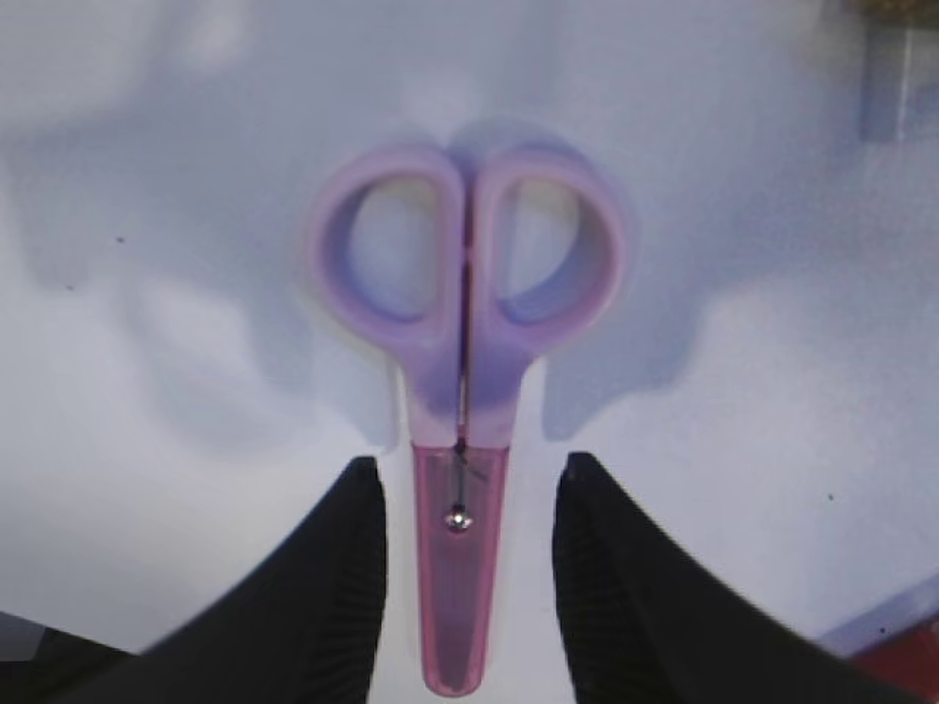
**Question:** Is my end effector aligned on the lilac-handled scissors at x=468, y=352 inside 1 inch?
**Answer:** yes

